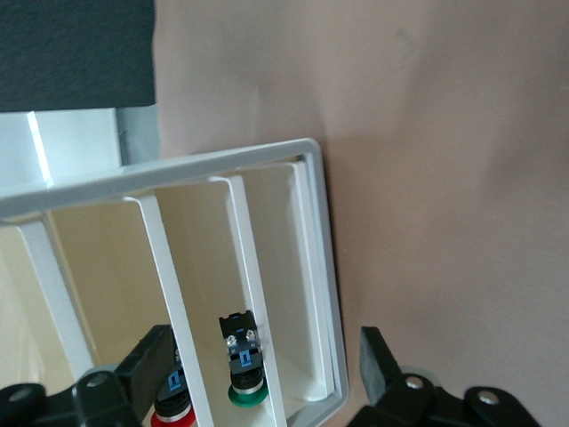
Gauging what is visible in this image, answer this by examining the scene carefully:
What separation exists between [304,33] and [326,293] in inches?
9.45

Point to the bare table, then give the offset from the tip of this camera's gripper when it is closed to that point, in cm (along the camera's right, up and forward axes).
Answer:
(444, 133), offset (11.2, 11.6, 5.8)

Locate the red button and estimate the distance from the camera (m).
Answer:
[171,410], 0.278 m

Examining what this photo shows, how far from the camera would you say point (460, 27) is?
0.200m

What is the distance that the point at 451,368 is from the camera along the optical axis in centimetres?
26.0

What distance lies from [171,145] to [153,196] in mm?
442

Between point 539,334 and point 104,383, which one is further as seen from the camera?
point 539,334

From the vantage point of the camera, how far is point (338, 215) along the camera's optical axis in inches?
12.66

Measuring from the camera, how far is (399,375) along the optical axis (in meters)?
0.113

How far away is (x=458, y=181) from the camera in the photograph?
0.222m

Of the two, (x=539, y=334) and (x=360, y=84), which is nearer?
(x=539, y=334)

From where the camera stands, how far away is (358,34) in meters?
0.257

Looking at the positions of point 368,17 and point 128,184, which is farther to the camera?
point 368,17

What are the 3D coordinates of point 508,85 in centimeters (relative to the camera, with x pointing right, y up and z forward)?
(12.1, 7.2, 18.8)

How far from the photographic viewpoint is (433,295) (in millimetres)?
257

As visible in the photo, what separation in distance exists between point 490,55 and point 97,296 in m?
0.548

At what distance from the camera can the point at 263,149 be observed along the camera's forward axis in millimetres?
275

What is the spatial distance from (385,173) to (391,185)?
0.43 inches

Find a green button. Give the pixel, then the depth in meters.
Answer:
[244, 378], 0.301 meters

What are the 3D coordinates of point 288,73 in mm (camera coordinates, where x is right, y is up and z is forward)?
(1, 138, 330)
